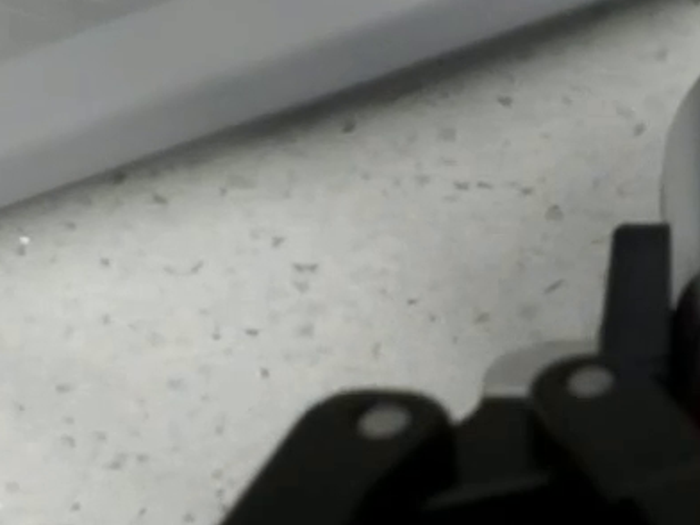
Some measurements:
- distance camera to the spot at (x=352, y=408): 4.8 inches
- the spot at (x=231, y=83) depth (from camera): 8.5 inches
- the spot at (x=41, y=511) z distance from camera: 11.9 inches
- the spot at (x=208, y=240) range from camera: 10.1 inches
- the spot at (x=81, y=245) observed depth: 10.4 inches
